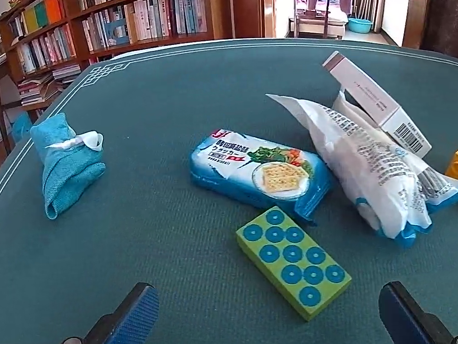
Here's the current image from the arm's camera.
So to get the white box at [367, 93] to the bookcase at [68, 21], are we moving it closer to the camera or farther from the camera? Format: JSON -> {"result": "farther"}
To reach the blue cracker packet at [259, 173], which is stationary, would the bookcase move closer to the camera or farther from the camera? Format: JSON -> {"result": "closer"}
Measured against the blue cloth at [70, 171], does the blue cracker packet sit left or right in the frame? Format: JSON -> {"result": "right"}
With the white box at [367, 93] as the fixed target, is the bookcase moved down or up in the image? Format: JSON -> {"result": "down"}
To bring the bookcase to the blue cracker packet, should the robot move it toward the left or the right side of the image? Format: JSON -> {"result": "right"}
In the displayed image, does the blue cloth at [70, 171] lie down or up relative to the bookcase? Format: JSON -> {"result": "down"}
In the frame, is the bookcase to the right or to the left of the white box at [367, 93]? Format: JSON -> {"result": "left"}
